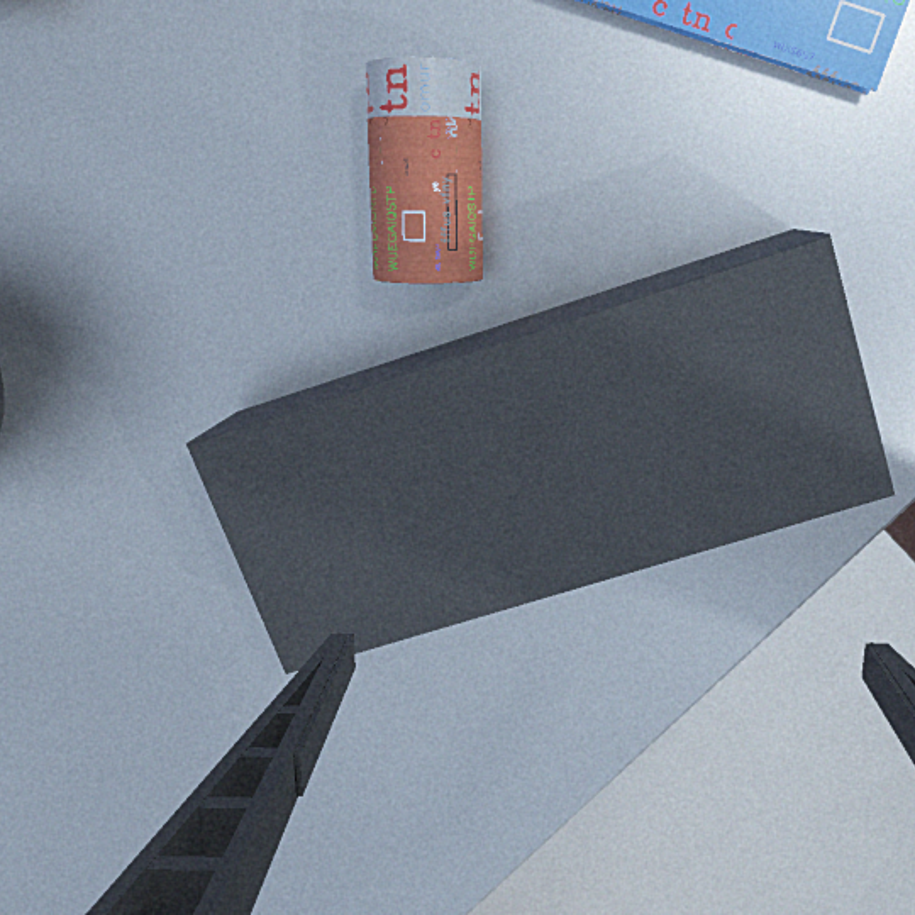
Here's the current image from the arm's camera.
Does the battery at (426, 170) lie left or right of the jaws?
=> Aligning the TCP with the battery at (426, 170) requires a shift to the left.
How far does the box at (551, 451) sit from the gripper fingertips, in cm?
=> The box at (551, 451) is located 11.1 cm from the end effector's fingertips.
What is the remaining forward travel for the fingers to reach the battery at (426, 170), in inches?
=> Depth-wise, along the approach, the battery at (426, 170) lies in front of the fingers by 4.9 in.
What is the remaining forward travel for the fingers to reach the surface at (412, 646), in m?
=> The gripper's remaining advance to be level with the surface at (412, 646) is 0.154 m.
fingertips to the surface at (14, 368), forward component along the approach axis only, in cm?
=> Measured along the approach axis, the fingertips are short of the surface at (14, 368) by 15.8 cm.
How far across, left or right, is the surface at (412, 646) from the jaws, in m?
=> The arm's lateral step to align the jaws with the surface at (412, 646) is 0.060 m to the left.
